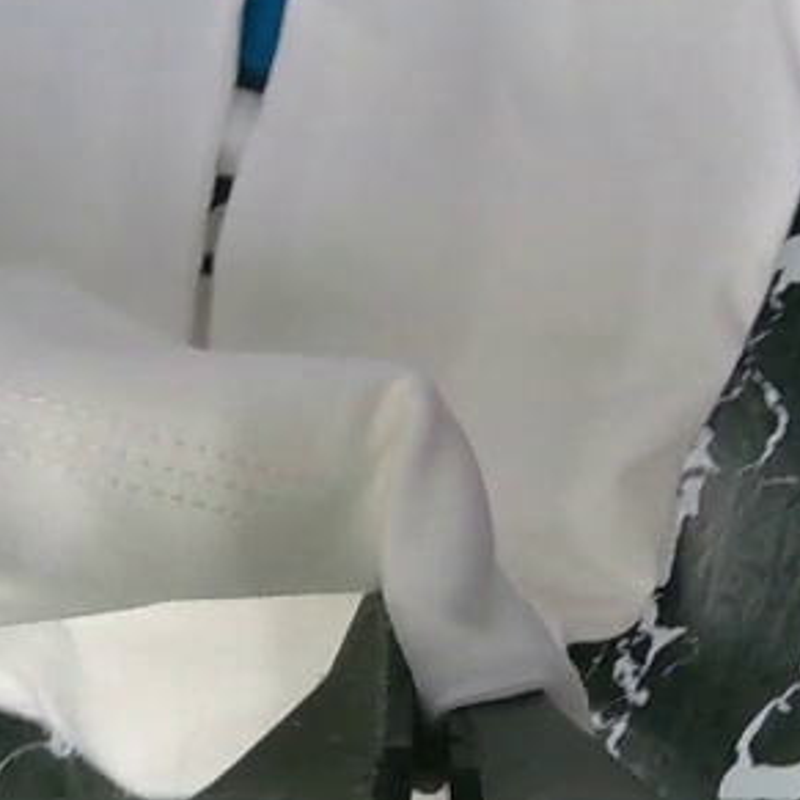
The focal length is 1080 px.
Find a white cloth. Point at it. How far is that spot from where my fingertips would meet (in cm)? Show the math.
Where the fingertips would meet: pixel (432, 619), depth: about 14.9 cm
White cloth: pixel (578, 42), depth: about 21.0 cm
Ahead = object depth - fingertip depth = 21.0 - 14.9 = 6.1 cm
Right of the fingertips: about 2.8 cm
Down from the fingertips: about -10.5 cm
Distance = sqrt(ahead^2 + right^2 + down^2) = sqrt(6.1^2 + 2.8^2 + (-10.5)^2) = 12.5 cm
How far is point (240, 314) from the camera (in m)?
0.221
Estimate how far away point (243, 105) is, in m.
0.222
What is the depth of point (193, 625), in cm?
19.7
